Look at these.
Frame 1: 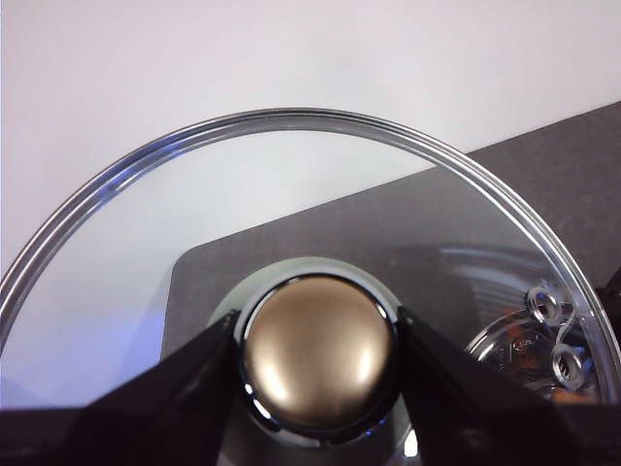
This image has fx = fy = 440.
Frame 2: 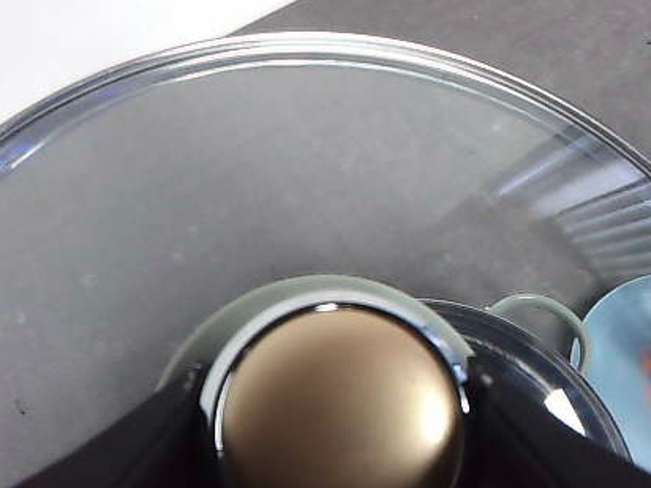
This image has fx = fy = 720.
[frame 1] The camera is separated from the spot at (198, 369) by 9.4cm.
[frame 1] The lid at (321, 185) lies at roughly 79.1cm from the camera.
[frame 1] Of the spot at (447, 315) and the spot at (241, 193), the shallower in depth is the spot at (447, 315).
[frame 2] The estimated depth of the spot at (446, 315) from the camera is 24.9cm.
